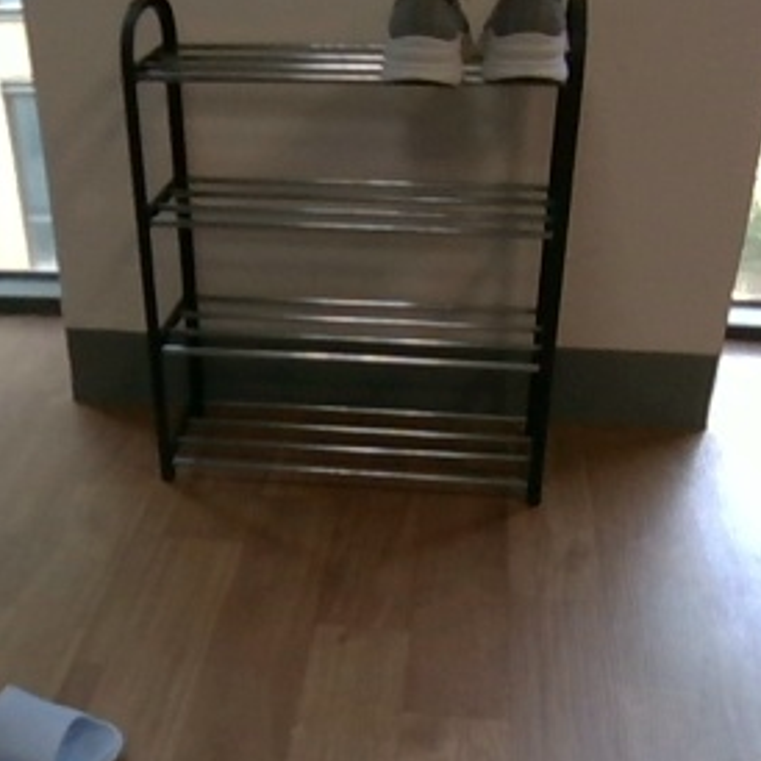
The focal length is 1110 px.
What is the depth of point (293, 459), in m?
1.398
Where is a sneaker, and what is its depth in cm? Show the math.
Pixel: (523, 43)
Edge pixels: (490, 16), (562, 16)
Span in pixels = 562 - 490 = 72 px
True span: about 7.4 cm
Distance from the camera = focal length * true span / span in pixels = 1110 * 7.4 / 72 = 114.1 cm
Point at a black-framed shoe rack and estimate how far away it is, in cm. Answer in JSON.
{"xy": [190, 390], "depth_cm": 150.4}
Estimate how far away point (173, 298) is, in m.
1.461
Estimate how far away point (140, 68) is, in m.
1.212
